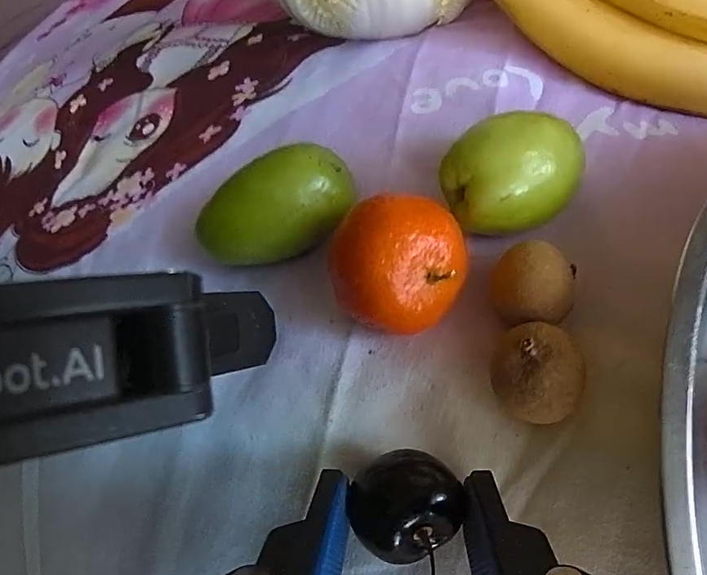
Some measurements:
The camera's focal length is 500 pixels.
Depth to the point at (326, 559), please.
83 mm.

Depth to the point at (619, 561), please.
99 mm.

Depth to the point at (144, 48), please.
278 mm.

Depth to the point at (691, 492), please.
79 mm.

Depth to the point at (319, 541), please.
84 mm.

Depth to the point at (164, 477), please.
143 mm.

